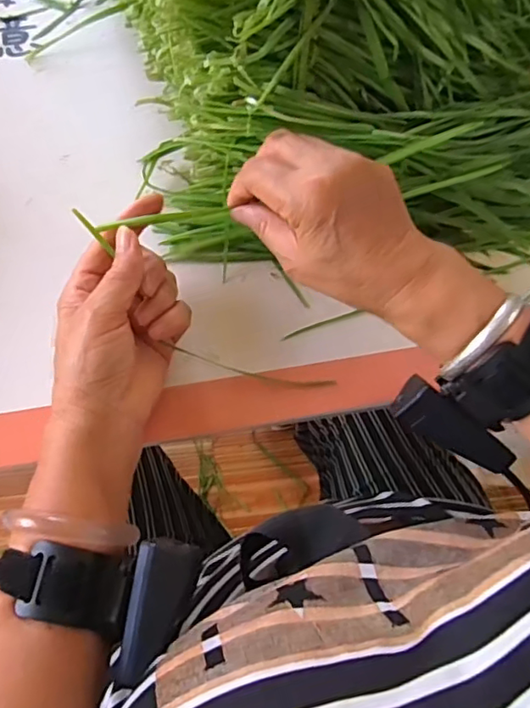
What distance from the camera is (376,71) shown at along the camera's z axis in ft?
1.340

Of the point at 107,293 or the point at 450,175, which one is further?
the point at 450,175

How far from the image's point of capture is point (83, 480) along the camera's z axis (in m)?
0.298

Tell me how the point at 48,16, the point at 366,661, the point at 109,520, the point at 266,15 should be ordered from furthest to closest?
the point at 48,16
the point at 266,15
the point at 109,520
the point at 366,661

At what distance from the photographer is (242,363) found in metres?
0.380

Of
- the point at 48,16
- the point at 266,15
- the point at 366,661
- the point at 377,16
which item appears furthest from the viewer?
the point at 48,16

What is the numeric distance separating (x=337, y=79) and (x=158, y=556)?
0.342 metres

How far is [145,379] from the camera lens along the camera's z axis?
0.344 meters

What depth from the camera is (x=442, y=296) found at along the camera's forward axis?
1.036 ft

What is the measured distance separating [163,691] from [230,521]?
82.3cm

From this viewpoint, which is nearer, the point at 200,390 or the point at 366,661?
the point at 366,661

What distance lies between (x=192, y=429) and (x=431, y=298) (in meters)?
0.167

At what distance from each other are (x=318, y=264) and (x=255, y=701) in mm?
213

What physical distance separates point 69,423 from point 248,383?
0.403ft

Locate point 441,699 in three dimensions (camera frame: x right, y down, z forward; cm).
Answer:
(5.6, 11.2, 19.4)

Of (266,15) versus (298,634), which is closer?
(298,634)

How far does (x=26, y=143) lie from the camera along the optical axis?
446mm

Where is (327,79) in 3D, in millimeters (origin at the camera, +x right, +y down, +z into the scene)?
(43, -199, 408)

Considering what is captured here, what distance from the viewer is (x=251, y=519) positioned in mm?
1013

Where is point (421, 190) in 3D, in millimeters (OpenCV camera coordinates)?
(110, -118, 417)

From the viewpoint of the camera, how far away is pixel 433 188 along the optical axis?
41.5 centimetres

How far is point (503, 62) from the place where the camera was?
0.474 metres

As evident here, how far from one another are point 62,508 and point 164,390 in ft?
0.327
